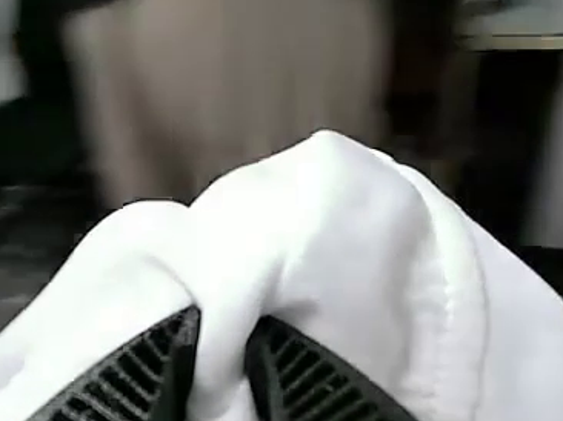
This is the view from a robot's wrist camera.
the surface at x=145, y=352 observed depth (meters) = 0.117
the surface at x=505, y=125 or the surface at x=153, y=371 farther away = surface at x=505, y=125
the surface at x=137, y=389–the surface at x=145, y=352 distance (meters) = 0.013
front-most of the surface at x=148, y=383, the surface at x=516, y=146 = surface at x=148, y=383
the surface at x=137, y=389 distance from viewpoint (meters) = 0.105
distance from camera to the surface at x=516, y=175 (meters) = 1.482
